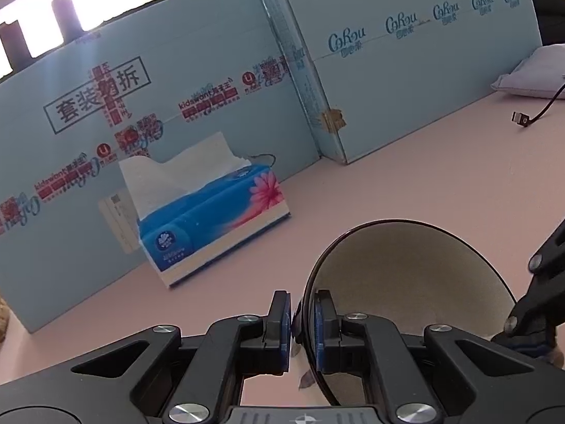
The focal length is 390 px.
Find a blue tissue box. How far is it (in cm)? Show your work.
Location: (201, 226)
Edges: (148, 257), (277, 180)
Span in the image = √((277 - 148)² + (257 - 180)²) = 150 px
Physical span ≈ 15.5 cm
Distance = focal length · physical span / span in the image = 390 · 15.5 / 150 = 40.3 cm
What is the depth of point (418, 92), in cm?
50.9
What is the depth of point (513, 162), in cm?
36.2
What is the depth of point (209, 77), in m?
0.453
